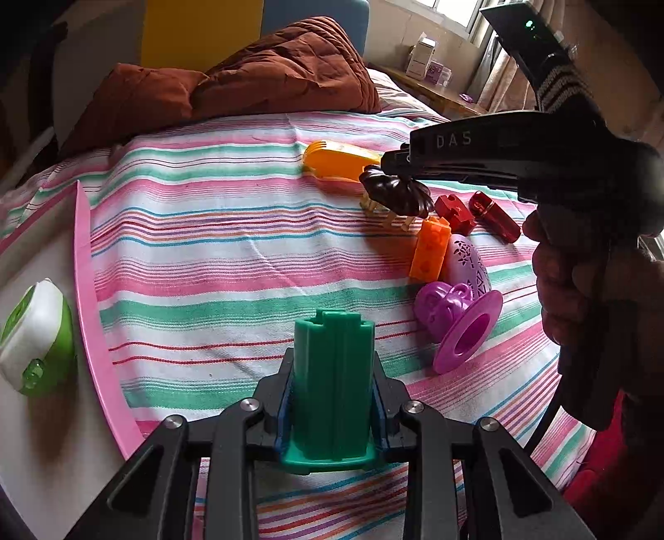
the surface at <160, 309> distance from lens	0.11 m
the surface at <310, 249> observed depth	0.16 m
the surface at <408, 321> z-depth	0.15 m
closest between the surface at <532, 170> and the surface at <334, 248>	the surface at <532, 170>
the surface at <273, 166> vs the surface at <413, 435> nearer	the surface at <413, 435>
